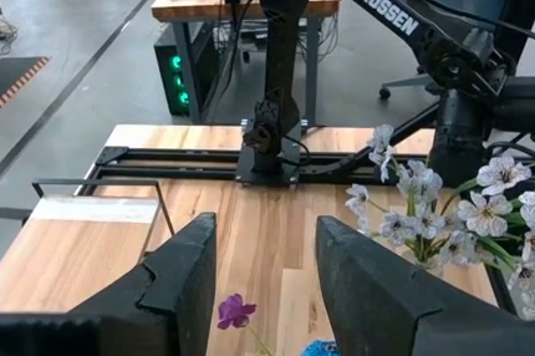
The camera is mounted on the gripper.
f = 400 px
the purple flower at 234,311 vertical displacement from gripper boresight, wrist camera: Down: 0.19 m
the purple flower at 234,311 approach depth from the fingertips: 0.19 m
L/R of the purple flower at 234,311 w.r.t. gripper: Left
